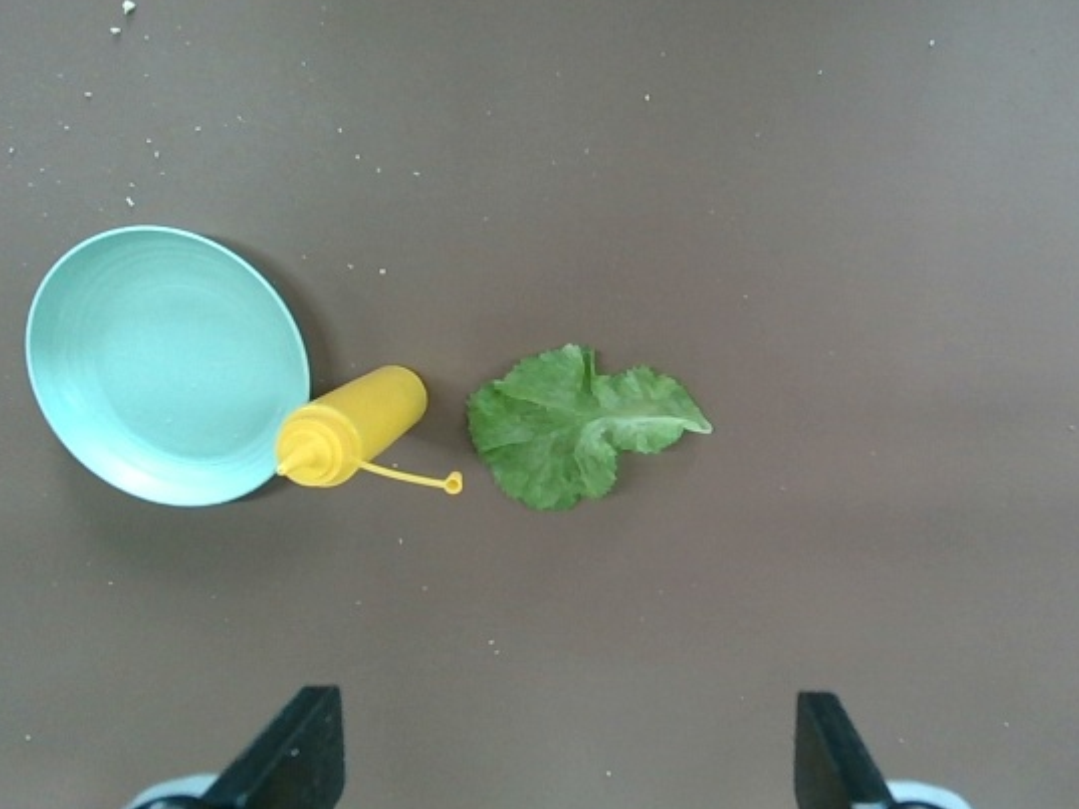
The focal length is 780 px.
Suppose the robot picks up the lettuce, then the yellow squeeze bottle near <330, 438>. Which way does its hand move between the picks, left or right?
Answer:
Left.
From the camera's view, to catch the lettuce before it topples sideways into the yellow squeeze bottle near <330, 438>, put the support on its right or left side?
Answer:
Left.
